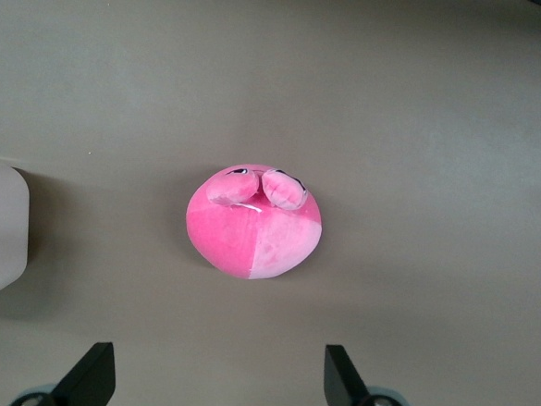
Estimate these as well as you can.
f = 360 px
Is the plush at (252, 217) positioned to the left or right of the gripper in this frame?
Right!

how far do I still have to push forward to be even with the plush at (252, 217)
10.4 inches or so.

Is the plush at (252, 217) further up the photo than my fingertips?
Yes.

